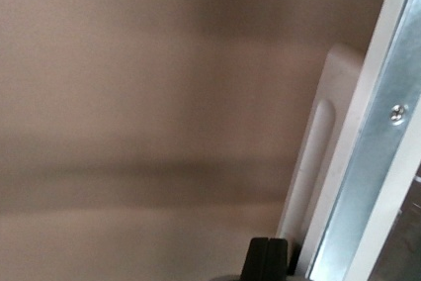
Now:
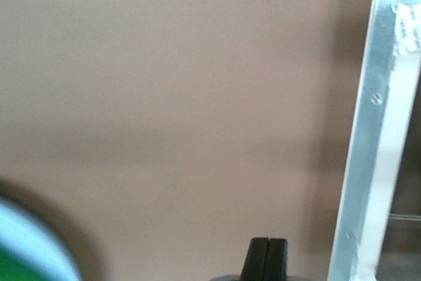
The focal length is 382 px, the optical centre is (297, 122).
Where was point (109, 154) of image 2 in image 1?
out of view
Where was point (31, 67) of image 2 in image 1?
out of view
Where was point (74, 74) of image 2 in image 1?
out of view
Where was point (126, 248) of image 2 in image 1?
out of view
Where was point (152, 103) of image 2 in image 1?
out of view
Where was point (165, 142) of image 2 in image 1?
out of view
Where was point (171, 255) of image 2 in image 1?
out of view
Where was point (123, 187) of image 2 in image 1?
out of view
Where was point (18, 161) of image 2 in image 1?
out of view
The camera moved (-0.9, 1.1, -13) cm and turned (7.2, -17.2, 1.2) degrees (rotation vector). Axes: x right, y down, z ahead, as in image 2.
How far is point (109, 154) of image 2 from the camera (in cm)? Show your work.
In image 1: out of view, so can't triangulate
Depth by eye ≈ 31.7 cm
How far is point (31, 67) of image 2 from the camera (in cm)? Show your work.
In image 1: out of view, so can't triangulate
Depth by eye ≈ 28.9 cm
